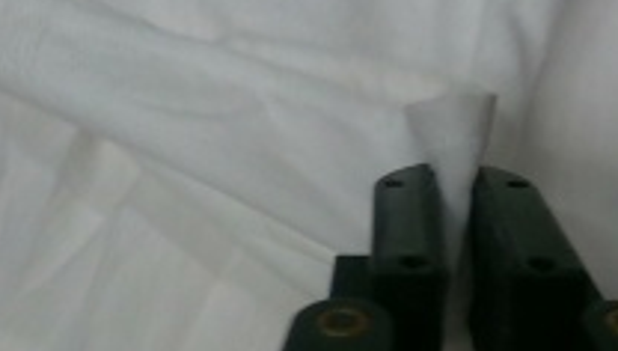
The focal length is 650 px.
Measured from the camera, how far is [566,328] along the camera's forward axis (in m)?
0.074

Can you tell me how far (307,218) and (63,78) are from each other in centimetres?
11.1

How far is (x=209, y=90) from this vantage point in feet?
0.697

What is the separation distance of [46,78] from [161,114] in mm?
55

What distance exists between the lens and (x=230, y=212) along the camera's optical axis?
0.669 feet

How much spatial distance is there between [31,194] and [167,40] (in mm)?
75

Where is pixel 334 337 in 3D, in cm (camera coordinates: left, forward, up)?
(-0.3, 7.0, -1.8)

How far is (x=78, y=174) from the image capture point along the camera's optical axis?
0.787 feet

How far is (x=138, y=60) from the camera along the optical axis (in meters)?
0.227

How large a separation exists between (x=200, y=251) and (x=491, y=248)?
0.453 ft

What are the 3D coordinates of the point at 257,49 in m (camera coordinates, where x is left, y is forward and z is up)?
(0.016, 0.210, 0.040)

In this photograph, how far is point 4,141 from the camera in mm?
258

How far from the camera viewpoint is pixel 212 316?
19.9 centimetres

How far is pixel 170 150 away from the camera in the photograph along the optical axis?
0.215 meters

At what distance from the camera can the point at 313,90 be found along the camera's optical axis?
0.194 metres

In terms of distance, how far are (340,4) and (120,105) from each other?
0.274ft

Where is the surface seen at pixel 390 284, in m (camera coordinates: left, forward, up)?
(-0.010, 0.077, -0.013)

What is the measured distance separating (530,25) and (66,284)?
0.171 meters
